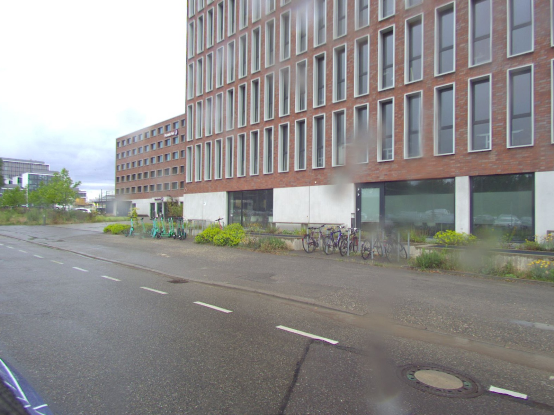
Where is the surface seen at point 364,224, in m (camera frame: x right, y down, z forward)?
(4.47, 0.84, 17.60)

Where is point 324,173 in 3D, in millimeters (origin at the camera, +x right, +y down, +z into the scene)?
(2618, -1814, 18962)

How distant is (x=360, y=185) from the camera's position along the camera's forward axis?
17419 mm

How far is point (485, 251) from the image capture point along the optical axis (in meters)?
9.65

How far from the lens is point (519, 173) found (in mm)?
12678

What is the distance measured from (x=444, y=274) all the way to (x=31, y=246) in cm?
2029

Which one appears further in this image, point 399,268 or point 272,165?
point 272,165

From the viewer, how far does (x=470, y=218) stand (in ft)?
45.3

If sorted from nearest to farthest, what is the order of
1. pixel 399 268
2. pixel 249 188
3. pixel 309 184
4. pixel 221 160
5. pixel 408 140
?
pixel 399 268, pixel 408 140, pixel 309 184, pixel 249 188, pixel 221 160

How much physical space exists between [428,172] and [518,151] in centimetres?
332

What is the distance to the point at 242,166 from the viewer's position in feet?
80.5

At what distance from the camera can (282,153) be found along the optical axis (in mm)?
21571

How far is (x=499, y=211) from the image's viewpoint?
13.3 m

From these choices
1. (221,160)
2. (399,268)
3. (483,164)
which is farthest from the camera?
(221,160)

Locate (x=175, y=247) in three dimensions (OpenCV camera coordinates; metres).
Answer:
(-5.17, 1.97, 17.78)

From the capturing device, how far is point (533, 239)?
1249cm

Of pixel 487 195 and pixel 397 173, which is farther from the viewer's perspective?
pixel 397 173

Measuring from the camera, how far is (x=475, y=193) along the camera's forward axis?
1376 centimetres

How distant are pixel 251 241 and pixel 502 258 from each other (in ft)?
33.2

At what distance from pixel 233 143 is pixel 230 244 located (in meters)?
10.9

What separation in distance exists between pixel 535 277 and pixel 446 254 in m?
2.16

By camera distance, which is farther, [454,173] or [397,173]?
[397,173]

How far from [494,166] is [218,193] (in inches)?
710
